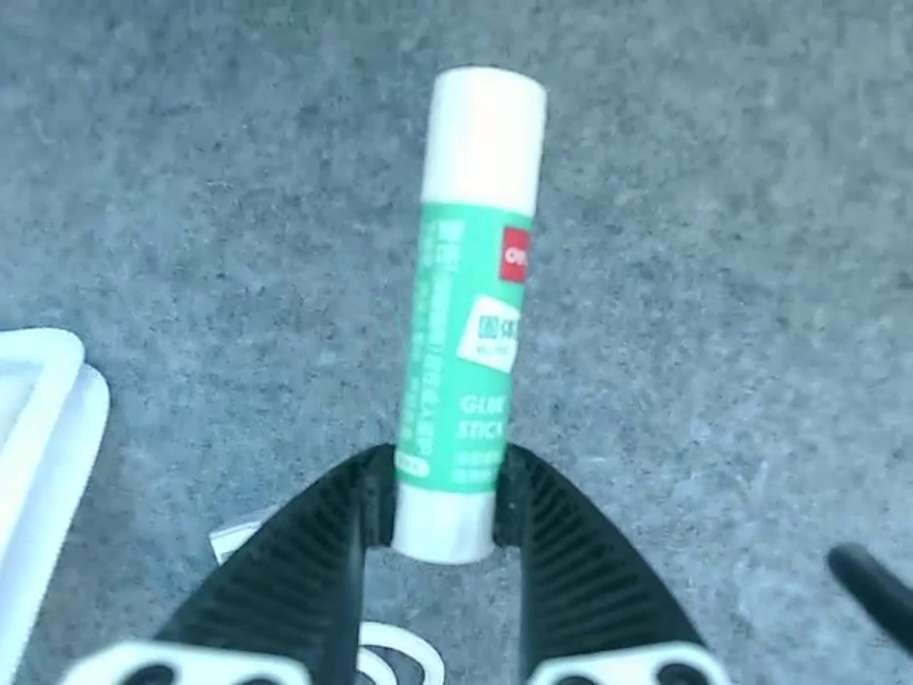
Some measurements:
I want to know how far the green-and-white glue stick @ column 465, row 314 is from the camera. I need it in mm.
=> roughly 115 millimetres
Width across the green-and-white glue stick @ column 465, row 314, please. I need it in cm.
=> roughly 2.0 centimetres
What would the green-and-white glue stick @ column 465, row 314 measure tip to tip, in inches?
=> roughly 3.5 inches
